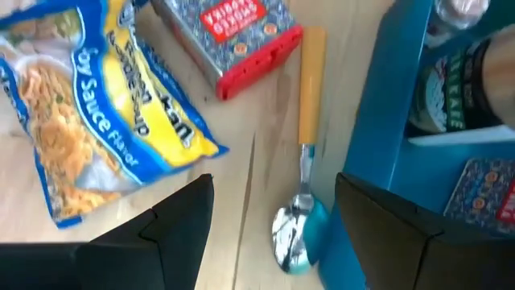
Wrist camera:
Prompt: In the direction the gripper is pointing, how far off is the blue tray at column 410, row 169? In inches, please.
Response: 3.9 inches more.

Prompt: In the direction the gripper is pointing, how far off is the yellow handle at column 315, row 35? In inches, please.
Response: 5.0 inches more.

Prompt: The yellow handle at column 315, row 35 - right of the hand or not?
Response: yep

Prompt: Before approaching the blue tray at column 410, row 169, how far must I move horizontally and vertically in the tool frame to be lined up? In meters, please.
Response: Aligning the claw with the blue tray at column 410, row 169 in the gripper's own frame takes 0.117 meters to the right and 0.039 meters down.

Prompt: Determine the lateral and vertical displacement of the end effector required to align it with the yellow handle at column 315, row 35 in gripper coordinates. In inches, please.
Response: Go 1.4 inches to the right and 2.5 inches up.

